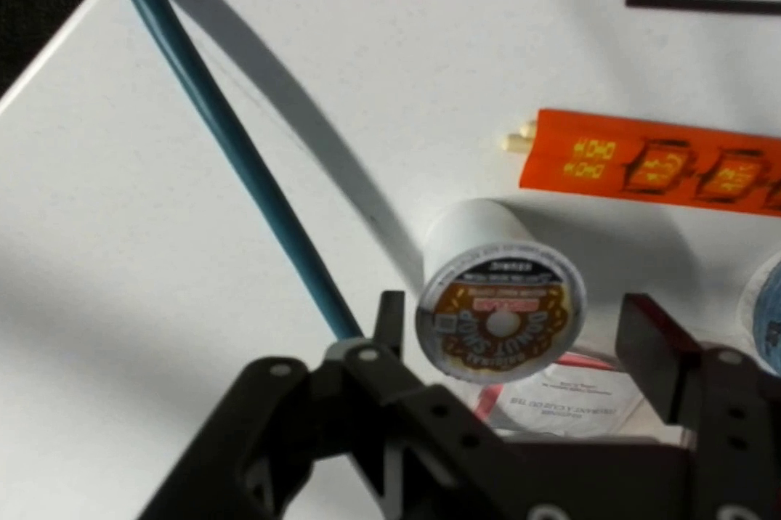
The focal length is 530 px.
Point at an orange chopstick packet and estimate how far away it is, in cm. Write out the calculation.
Position in the image: (707, 165)
Opposite edges: (696, 206), (705, 129)
Apparent span = √((705 - 696)² + (206 - 129)²) = 78 px
Actual span ≈ 2.7 cm
Depth = focal length × actual span / apparent span = 530 × 2.7 / 78 = 18.3 cm
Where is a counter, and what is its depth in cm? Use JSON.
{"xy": [104, 254], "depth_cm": 18.4}
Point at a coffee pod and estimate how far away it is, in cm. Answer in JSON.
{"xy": [501, 293], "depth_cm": 15.2}
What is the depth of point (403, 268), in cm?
19.4
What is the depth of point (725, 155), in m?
0.17
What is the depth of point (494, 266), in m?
0.15
